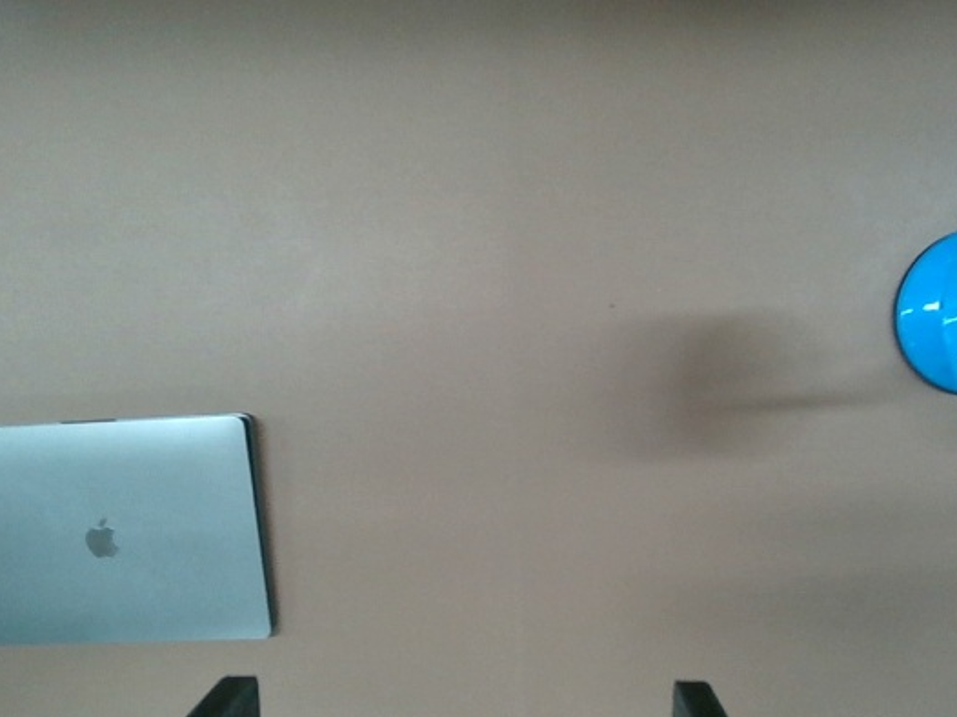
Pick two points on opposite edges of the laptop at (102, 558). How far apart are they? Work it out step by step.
True span: about 21.2 cm
Opposite edges: (96, 421), (106, 641)
Span in pixels = sqrt((106 - 96)^2 + (641 - 421)^2) = 220 px
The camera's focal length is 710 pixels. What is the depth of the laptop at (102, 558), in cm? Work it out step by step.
Depth = focal length * true span / span in pixels = 710 * 21.2 / 220 = 68.4 cm
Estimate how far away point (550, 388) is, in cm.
62.3
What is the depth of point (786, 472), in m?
0.622
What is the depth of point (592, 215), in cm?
60.1
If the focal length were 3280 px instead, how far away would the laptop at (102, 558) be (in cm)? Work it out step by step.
Depth = focal length * true span / span in pixels = 3280 * 21.2 / 220 = 316.1 cm
